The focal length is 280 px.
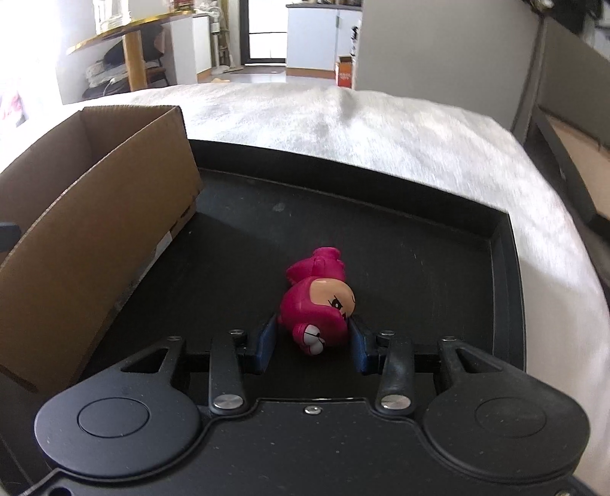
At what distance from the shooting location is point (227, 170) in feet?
0.847

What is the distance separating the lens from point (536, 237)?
218mm

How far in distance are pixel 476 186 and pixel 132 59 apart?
1155 millimetres

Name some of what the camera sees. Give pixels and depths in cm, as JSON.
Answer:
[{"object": "dark chair", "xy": [150, 45], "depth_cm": 102.4}, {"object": "black tray", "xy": [419, 244], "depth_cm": 20.3}]

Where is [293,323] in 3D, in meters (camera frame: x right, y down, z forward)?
(-0.008, 0.032, 0.121)

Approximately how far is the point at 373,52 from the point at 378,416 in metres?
1.450

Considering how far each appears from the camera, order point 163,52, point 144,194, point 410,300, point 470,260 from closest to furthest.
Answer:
point 144,194
point 410,300
point 470,260
point 163,52

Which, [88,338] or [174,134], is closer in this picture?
[88,338]

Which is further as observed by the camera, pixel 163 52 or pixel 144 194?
pixel 163 52

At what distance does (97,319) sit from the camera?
12.4cm

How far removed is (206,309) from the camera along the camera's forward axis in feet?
0.533

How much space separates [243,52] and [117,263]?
3269mm

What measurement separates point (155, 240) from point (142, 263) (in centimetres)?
1.8

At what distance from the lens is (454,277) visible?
0.597 ft

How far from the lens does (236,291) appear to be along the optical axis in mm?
172

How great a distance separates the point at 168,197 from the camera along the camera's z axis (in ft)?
0.552

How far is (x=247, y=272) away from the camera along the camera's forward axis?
0.183m

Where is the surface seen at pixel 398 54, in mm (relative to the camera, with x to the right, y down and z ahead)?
(405, -925, 1067)
